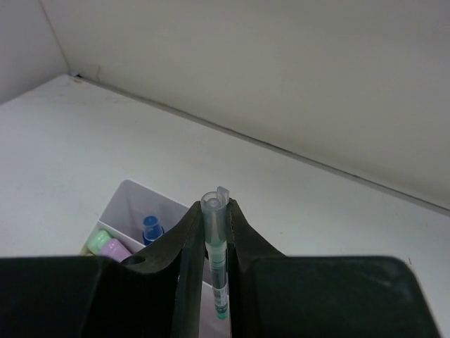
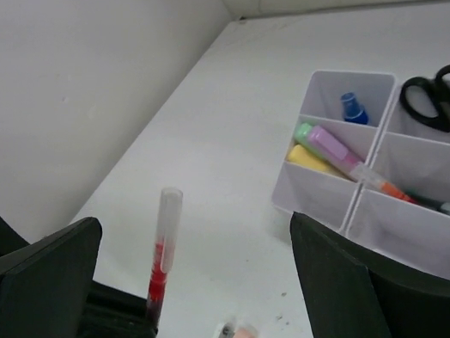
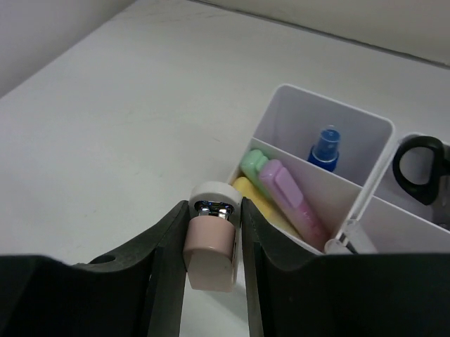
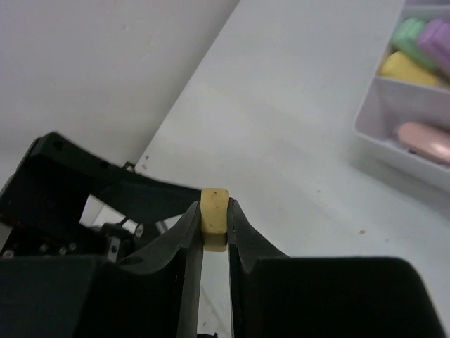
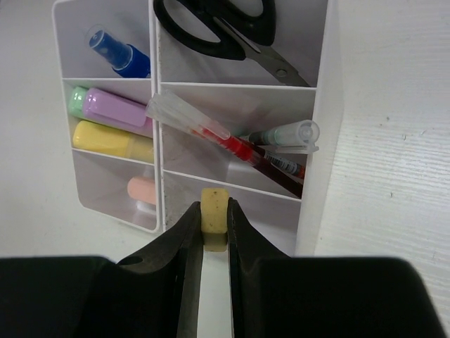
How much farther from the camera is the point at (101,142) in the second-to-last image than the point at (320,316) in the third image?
64.4 centimeters
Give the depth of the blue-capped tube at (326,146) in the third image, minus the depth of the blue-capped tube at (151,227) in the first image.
-6.1 centimeters
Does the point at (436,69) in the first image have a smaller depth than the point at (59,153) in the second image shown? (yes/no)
Yes
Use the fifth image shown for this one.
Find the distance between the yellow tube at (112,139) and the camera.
22.5 centimeters
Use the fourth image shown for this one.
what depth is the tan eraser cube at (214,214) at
12.9 centimeters
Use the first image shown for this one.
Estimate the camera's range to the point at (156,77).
60.0 centimeters
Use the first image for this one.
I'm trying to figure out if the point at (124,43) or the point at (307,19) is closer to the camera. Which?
The point at (307,19)
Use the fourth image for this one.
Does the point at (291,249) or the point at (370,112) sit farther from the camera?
The point at (291,249)
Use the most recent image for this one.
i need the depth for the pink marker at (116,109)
20.5 centimeters
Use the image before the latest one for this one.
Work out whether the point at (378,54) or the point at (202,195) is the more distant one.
The point at (378,54)
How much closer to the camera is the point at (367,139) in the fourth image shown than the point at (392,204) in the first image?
20.3 centimeters
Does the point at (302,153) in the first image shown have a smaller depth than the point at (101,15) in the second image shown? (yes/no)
Yes
